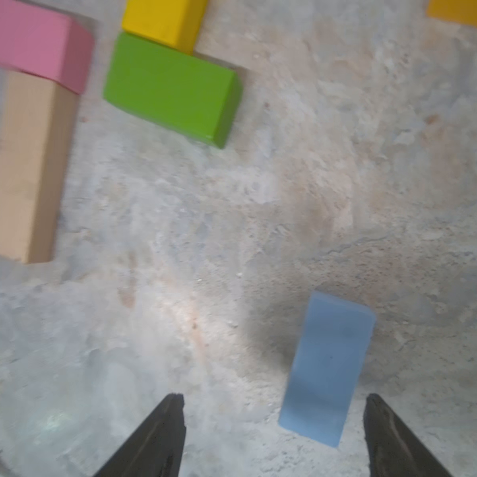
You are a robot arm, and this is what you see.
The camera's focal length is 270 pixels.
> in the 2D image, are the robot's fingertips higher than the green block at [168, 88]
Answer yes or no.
No
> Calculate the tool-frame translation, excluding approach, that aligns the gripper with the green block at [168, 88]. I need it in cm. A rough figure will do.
Left: 5cm, then up: 10cm
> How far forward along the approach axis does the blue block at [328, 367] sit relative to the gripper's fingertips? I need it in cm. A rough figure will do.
2cm
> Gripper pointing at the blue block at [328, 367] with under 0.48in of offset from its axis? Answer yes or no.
No
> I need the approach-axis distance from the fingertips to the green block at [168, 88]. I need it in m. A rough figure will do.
0.08m
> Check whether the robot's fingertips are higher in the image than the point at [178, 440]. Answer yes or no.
Yes
